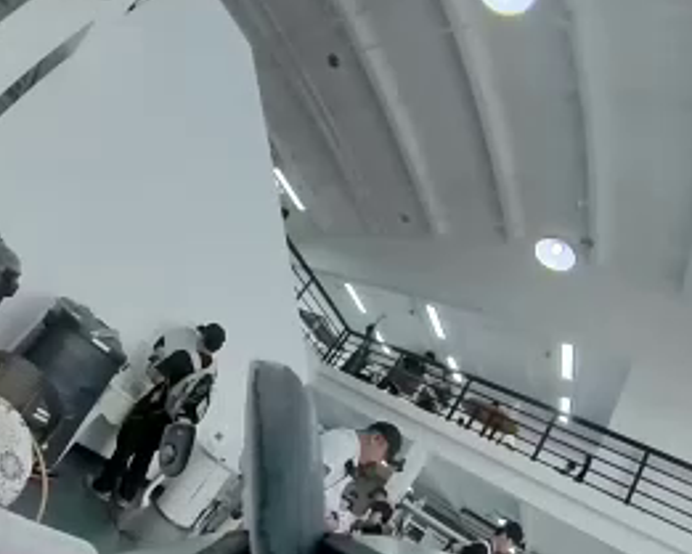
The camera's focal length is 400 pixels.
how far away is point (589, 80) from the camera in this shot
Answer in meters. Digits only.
4.409

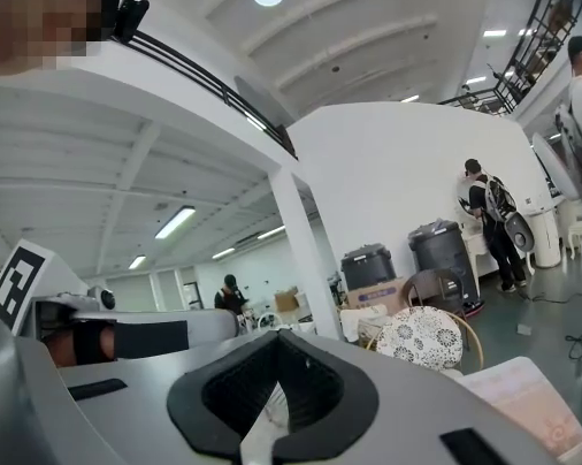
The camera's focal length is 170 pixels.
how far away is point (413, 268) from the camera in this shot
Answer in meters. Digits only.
2.197

